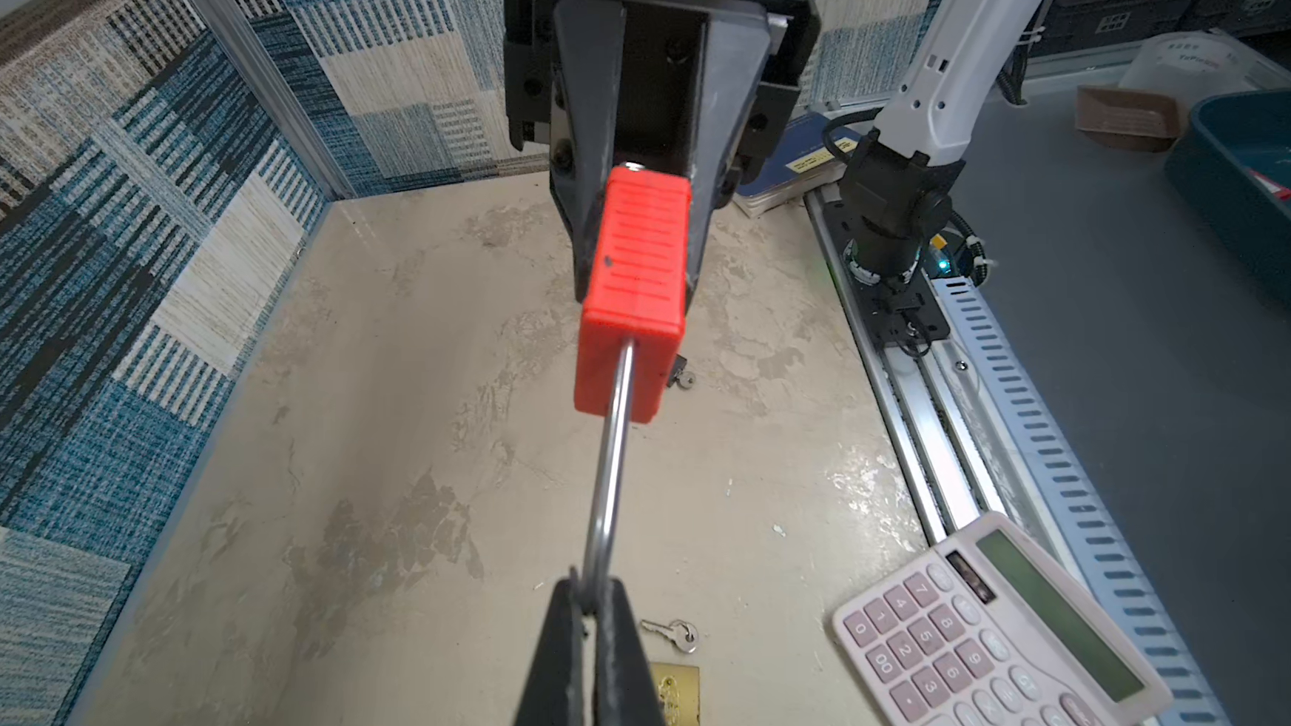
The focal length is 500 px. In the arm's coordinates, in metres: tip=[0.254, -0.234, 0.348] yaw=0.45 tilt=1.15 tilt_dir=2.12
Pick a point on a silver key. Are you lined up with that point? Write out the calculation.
Silver key: at (679, 630)
Where the gripper would land, going straight down: (693, 712)
Gap right in the image ≈ -0.005 m
Gap up in the image ≈ 0.048 m
Image right, in the arm's axes = (cos(yaw), sin(yaw)) = (cos(0.45), sin(0.45)) = (0.900, 0.435)
Image up, in the arm's axes = (-sin(yaw), cos(yaw)) = (-0.435, 0.900)
Move = gap right × image right + gap up × image up = -0.005 × (0.900, 0.435) + 0.048 × (-0.435, 0.900) = (-0.025, 0.041) m
New position = tip + move = (0.254, -0.234) + (-0.025, 0.041) = (0.229, -0.193) m
Distance to move = √((-0.025)² + 0.041²) = 0.048 m
Lined up (within 0.02 m)? 0.048 ≥ 0.02, so no
